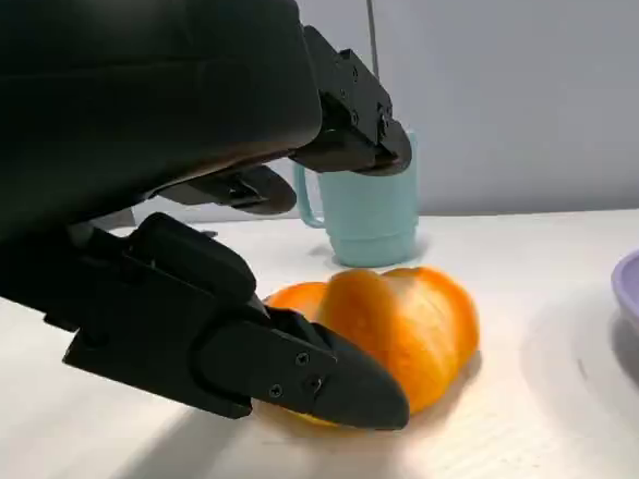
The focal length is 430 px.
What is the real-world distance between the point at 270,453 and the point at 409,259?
0.22 m

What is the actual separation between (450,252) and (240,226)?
27.5 centimetres

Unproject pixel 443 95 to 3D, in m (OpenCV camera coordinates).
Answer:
(0.121, -0.142, 0.418)

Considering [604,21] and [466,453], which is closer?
[466,453]

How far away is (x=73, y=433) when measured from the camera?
18.3 cm

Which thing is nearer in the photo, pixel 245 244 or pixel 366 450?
pixel 366 450

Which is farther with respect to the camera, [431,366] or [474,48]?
[474,48]

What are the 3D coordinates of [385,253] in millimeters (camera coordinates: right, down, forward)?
(49, 10, 322)

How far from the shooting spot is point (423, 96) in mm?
424

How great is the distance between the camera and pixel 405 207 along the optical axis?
12.34 inches

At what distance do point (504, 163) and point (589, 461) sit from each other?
345 millimetres

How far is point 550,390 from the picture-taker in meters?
0.16

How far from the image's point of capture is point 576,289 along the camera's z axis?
0.25 m

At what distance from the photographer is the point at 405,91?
1.405 feet

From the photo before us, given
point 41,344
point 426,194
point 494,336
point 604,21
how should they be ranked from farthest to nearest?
1. point 426,194
2. point 604,21
3. point 41,344
4. point 494,336

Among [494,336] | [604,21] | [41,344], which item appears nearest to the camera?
[494,336]

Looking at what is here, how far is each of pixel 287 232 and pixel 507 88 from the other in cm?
26.0

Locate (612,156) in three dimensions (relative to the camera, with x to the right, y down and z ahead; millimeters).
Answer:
(273, -78, 393)

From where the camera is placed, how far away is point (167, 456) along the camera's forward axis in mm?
160

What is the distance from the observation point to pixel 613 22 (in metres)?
0.36

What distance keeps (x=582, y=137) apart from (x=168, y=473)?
42.6 cm

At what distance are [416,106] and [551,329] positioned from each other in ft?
0.94

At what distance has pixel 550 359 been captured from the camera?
18.4cm
